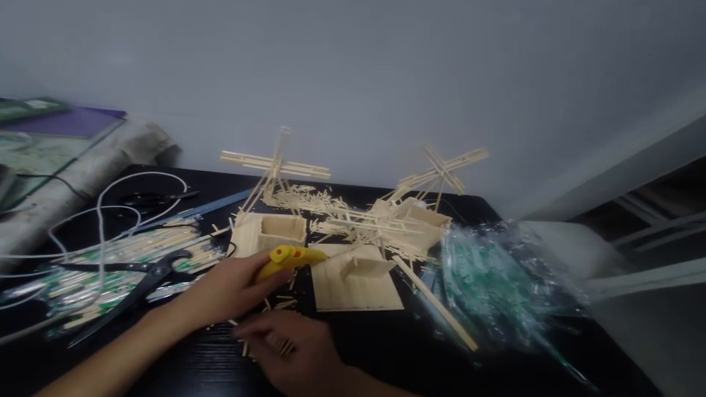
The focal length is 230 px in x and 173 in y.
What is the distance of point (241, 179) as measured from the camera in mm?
622

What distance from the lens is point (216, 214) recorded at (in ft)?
1.494

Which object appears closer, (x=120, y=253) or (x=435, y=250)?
(x=120, y=253)

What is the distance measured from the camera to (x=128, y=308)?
0.807 feet

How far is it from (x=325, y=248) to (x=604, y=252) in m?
1.416

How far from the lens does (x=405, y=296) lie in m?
0.417

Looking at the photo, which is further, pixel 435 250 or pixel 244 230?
pixel 435 250

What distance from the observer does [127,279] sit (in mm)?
289

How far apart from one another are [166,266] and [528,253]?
74.3 cm

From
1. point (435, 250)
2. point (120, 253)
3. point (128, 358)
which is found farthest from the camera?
point (435, 250)

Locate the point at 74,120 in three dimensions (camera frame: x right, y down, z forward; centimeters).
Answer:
(-67.3, -25.5, 49.7)

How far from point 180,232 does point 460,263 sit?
53.8 centimetres

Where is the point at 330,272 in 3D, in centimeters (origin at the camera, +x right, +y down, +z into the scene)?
(-4.2, 17.8, 40.9)

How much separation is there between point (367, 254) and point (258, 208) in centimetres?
27.6

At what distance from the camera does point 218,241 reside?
39.5 cm

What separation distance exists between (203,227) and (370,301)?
1.203 ft

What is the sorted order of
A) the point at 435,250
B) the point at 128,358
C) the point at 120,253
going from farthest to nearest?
the point at 435,250, the point at 120,253, the point at 128,358

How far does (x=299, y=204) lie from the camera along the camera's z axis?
55.3 cm

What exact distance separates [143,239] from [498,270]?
2.146 ft

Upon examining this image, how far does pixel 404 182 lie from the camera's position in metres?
0.558

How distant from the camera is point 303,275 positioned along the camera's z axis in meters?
0.391

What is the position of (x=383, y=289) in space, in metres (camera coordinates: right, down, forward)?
(0.054, 0.216, 0.409)
